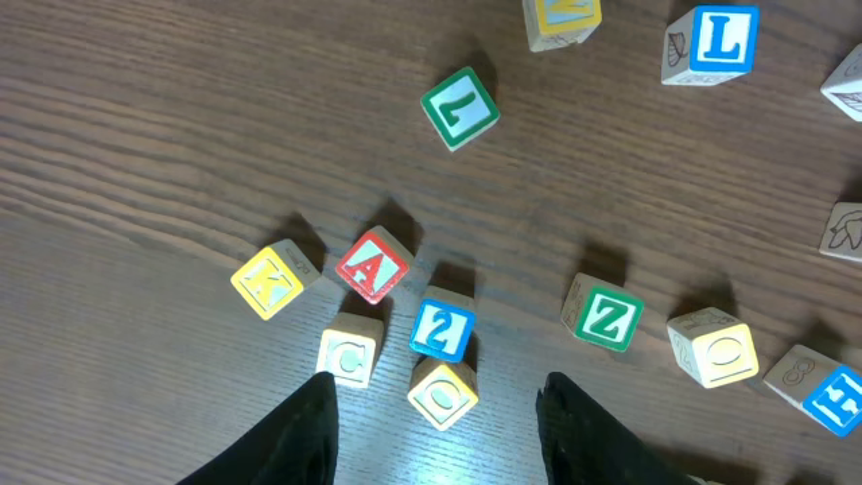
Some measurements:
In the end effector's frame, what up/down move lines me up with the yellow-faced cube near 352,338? Go 7.8 cm down.
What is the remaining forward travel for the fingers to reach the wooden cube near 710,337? Close to 11.2 cm.
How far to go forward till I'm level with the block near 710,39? Roughly 15.8 cm ahead of the tips.
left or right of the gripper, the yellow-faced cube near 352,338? Should be left.
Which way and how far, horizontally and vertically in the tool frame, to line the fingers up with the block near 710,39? In the gripper's frame, pointing the fingers straight at the block near 710,39 calls for a shift of 13.2 cm to the right and 6.8 cm up.
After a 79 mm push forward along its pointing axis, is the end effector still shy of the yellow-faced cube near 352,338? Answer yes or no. yes
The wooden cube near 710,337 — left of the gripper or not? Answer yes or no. no
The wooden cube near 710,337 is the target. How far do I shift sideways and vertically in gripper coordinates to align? The gripper should go 14.5 cm to the right and 7.2 cm down.
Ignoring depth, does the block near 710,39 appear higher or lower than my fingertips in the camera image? In the camera image, the block near 710,39 appears higher than the fingertips.
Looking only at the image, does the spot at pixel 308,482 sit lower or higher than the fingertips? In the image, the spot at pixel 308,482 appears lower than the fingertips.
